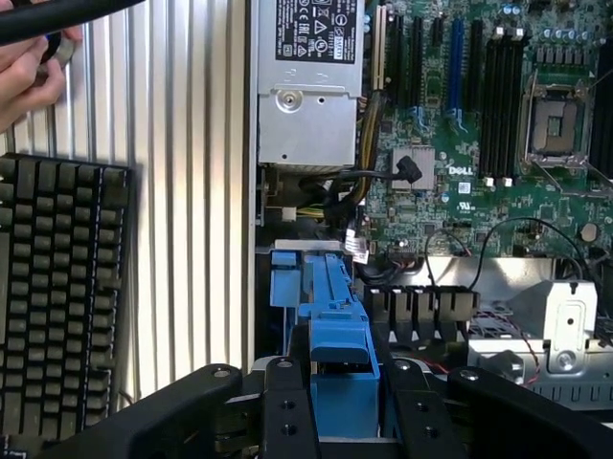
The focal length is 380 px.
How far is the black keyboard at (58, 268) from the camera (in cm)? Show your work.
Real size: about 28.7 cm
Edges: (49, 439), (65, 161)
Size in the image = sqrt((65 - 49)^2 + (439 - 161)^2) = 278 px
Depth = focal length * real size / size in the image = 380 * 28.7 / 278 = 39.2 cm
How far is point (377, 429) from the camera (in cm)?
11.2
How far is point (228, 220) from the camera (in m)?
0.411
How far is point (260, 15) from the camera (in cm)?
23.0
